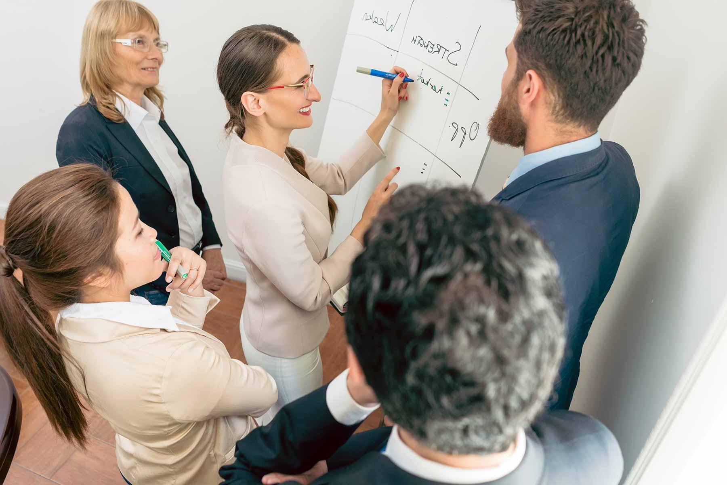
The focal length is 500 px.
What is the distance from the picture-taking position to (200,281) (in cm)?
145

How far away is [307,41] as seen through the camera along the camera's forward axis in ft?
7.74

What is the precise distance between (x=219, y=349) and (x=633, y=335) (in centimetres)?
99

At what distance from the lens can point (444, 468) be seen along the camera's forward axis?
0.59 m

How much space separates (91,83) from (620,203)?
1.81 m

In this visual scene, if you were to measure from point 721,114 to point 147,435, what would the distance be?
4.40 ft

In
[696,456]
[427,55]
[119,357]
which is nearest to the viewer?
[696,456]

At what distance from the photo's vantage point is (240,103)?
1.46 metres

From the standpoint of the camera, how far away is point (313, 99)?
154 centimetres

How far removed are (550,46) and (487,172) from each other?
46.6 inches

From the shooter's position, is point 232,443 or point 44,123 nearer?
point 232,443

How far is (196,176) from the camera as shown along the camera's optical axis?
2.22 meters

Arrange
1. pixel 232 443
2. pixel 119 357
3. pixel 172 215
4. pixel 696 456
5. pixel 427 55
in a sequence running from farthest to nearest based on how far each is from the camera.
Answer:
pixel 172 215 > pixel 427 55 > pixel 232 443 > pixel 119 357 > pixel 696 456

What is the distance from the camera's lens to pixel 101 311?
108cm

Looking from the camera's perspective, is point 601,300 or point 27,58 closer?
point 601,300

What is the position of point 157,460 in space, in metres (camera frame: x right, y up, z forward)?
(-0.50, -0.53, 1.23)

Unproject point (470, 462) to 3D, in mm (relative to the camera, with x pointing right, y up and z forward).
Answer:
(127, -261, 595)

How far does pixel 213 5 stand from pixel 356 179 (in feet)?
4.07

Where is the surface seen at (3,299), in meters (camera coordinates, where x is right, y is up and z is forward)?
(-0.76, -0.12, 1.06)

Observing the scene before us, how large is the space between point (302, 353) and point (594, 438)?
1034 millimetres

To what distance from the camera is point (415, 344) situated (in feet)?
1.65

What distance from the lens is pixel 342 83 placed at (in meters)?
1.99

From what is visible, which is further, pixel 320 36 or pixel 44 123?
pixel 44 123
